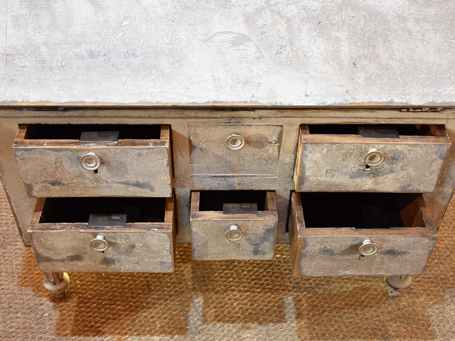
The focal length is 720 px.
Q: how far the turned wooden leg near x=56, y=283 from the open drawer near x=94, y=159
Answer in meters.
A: 0.40
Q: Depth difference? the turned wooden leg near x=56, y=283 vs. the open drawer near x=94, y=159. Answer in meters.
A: 0.23
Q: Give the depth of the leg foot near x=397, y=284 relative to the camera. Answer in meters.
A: 1.75
